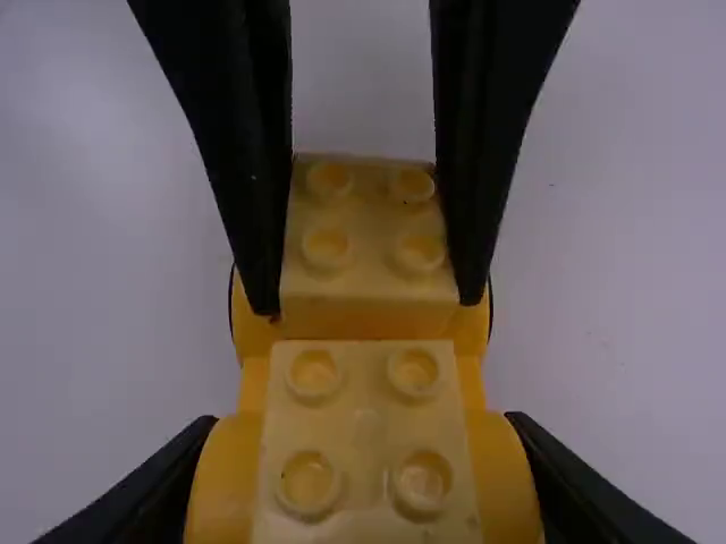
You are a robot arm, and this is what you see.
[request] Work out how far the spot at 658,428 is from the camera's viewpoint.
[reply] The depth of the spot at 658,428 is 107 mm.
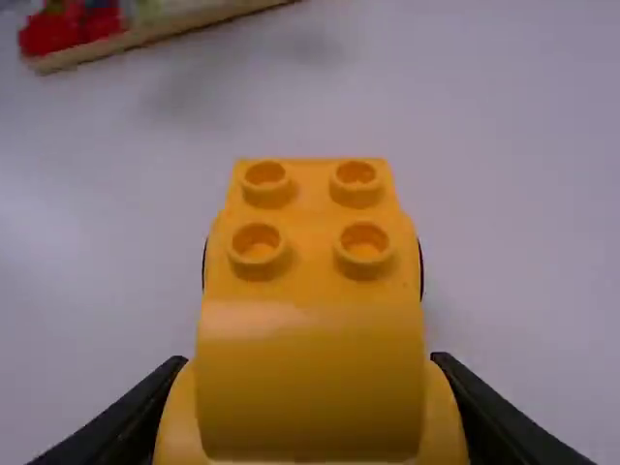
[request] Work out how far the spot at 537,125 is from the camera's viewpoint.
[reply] The depth of the spot at 537,125 is 192 mm.
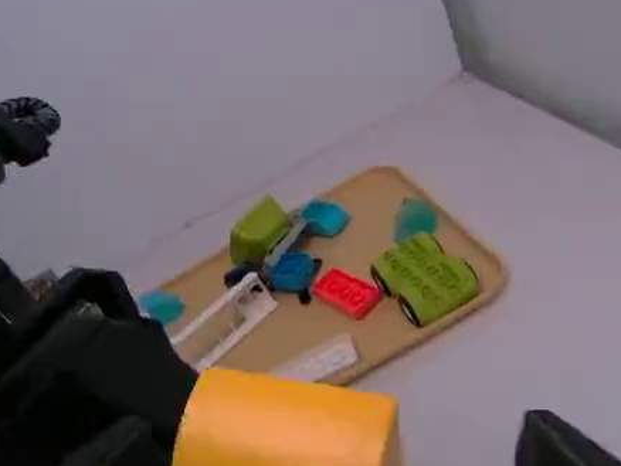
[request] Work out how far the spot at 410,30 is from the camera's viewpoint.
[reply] The depth of the spot at 410,30 is 720 mm.
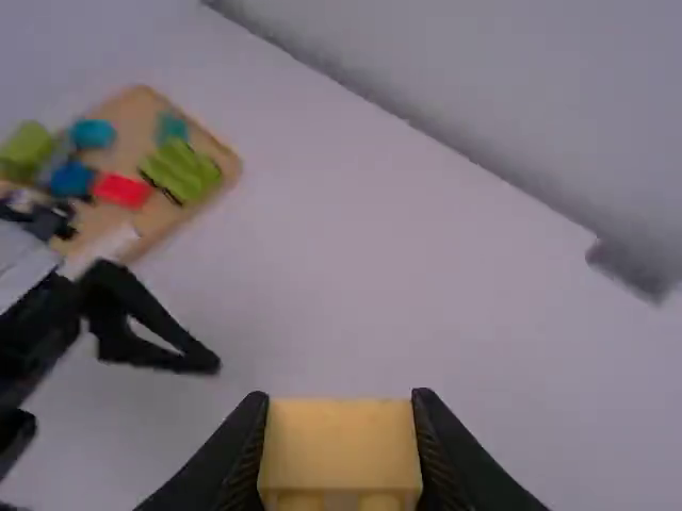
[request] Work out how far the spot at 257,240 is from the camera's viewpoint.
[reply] The depth of the spot at 257,240 is 424 mm.
